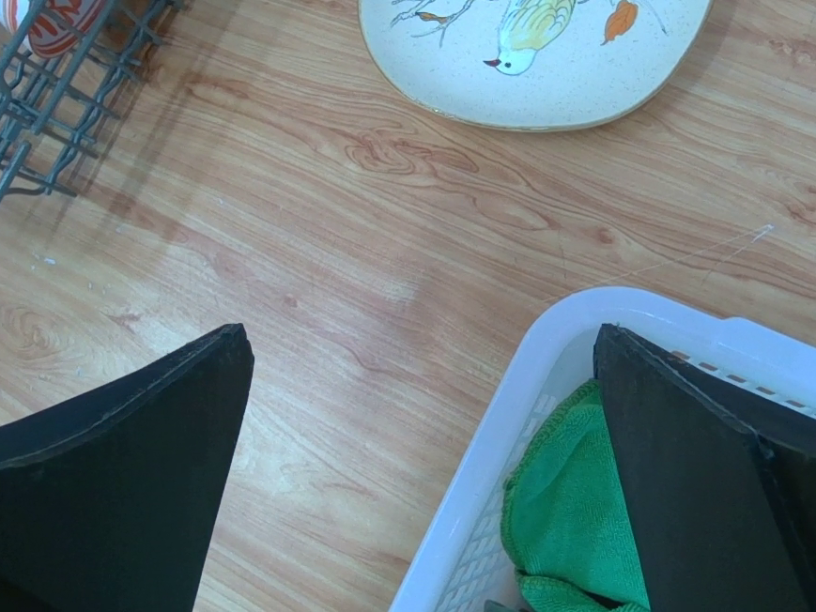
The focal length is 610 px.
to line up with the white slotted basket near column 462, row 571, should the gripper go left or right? right
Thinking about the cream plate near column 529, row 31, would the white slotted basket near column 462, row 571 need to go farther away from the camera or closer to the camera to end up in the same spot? farther
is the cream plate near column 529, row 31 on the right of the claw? Yes
